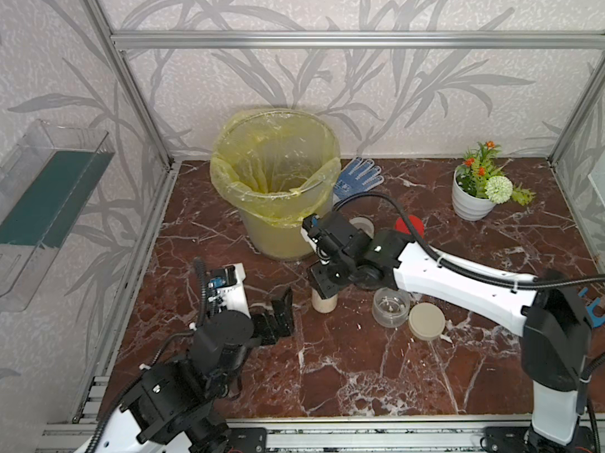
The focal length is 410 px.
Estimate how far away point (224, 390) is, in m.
0.566
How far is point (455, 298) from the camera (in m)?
0.536
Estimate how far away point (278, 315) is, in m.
0.656
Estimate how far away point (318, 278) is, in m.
0.732
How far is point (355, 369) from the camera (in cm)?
85.0
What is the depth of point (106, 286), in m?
0.986
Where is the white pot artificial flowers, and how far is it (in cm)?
(477, 182), 98.6 cm
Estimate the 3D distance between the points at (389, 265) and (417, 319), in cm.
38.4
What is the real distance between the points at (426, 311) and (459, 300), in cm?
40.2
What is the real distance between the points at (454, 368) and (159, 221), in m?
0.823
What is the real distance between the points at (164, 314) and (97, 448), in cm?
46.6
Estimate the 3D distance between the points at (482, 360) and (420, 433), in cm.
19.7
